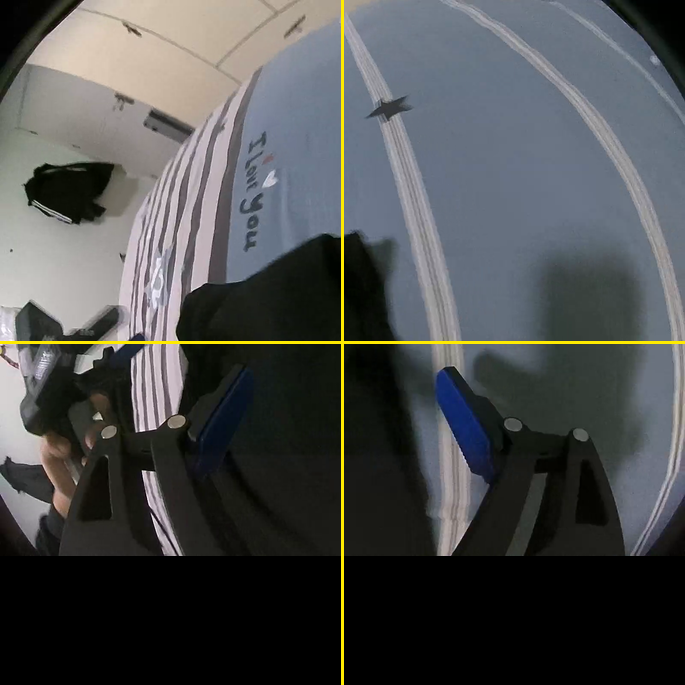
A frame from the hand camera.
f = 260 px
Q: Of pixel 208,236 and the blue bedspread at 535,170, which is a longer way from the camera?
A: Pixel 208,236
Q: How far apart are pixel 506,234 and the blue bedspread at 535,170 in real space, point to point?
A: Approx. 2.2 inches
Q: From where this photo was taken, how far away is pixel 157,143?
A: Approx. 60.9 inches
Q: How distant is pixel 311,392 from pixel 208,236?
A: Approx. 11.3 inches
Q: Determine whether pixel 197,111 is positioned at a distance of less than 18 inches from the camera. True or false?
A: False
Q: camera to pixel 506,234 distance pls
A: Approx. 5.5 inches
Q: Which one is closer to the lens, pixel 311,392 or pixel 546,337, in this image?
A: Pixel 546,337
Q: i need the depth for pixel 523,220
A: Approx. 5.3 inches
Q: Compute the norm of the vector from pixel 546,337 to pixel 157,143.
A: Approx. 100.6 inches
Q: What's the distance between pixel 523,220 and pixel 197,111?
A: Approx. 59.7 inches
